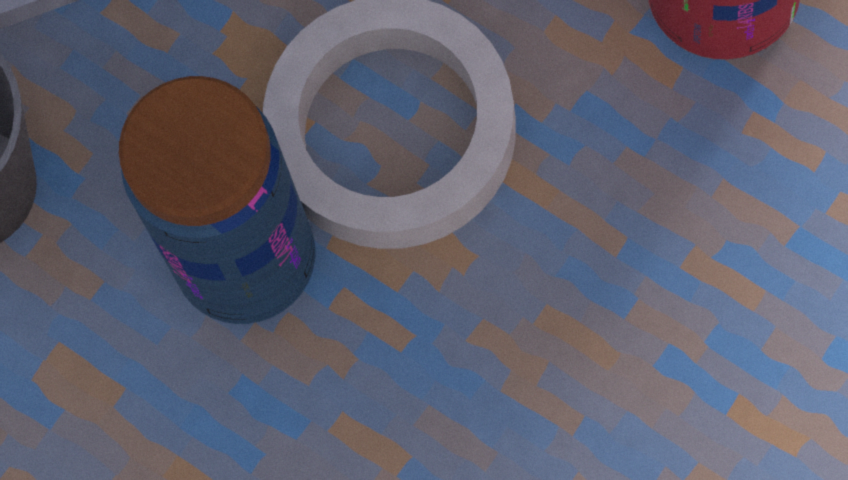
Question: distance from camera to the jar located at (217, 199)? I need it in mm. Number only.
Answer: 1016

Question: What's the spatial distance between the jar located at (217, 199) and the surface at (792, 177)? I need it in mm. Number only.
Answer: 272

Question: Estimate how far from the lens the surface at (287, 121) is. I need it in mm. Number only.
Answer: 1155

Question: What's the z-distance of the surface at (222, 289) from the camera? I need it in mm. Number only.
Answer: 1100

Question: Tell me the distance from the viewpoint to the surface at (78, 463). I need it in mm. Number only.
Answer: 1142

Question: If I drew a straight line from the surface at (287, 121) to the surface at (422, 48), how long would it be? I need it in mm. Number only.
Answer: 70

